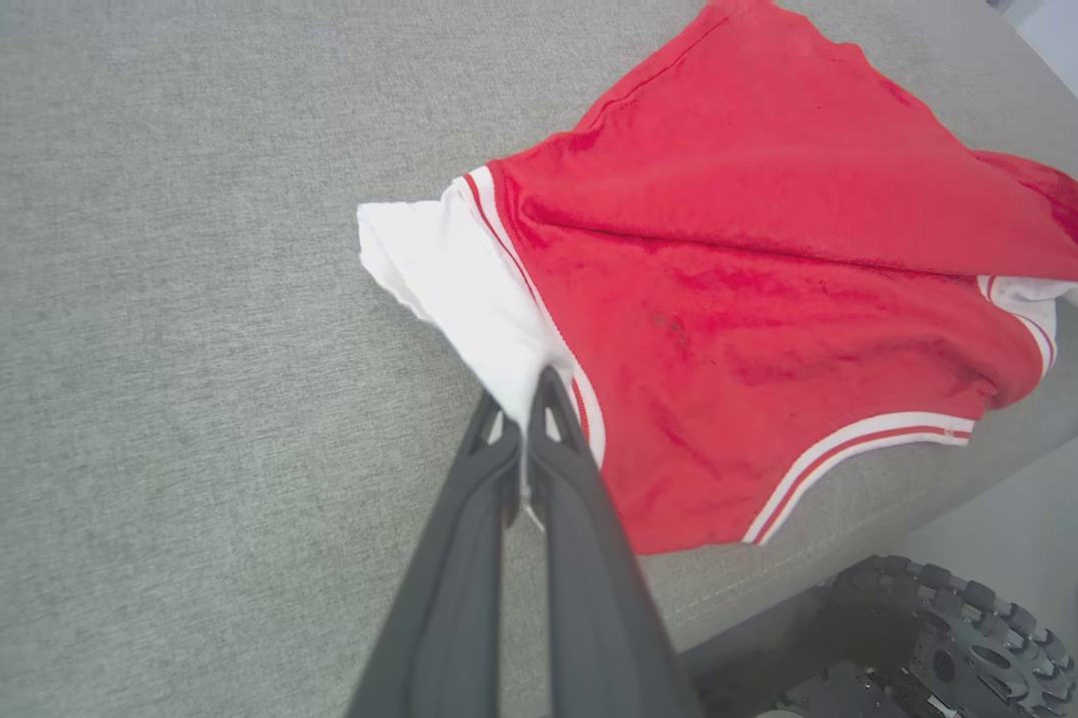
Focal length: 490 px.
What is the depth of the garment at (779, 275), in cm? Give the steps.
Physical size ≈ 25.2 cm
Opposite edges: (604, 93), (939, 443)
Size in the image = √((939 - 604)² + (443 - 93)²) = 484 px
Depth = focal length · physical size / size in the image = 490 · 25.2 / 484 = 25.5 cm
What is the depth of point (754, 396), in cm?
22.3
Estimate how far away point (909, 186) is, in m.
0.270
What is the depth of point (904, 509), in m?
0.245
